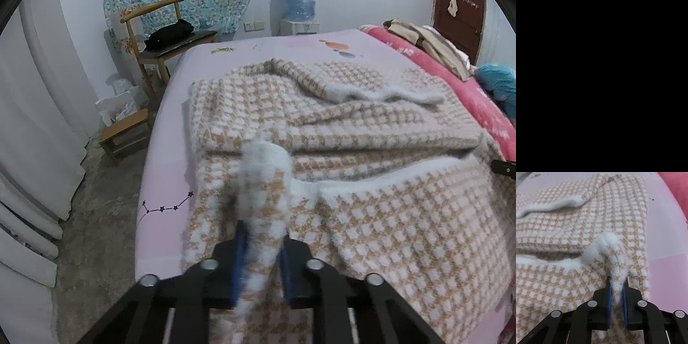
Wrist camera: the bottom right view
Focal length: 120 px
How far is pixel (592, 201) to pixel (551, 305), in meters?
It comes to 0.171 meters.
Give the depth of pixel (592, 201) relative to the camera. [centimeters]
Looks like 19.0 centimeters.
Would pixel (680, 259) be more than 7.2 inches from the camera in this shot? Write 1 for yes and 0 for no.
0
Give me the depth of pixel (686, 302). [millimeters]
Estimated at 117 millimeters.
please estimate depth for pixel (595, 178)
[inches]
7.9 inches from the camera.
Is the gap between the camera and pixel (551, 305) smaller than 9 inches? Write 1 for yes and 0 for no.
1
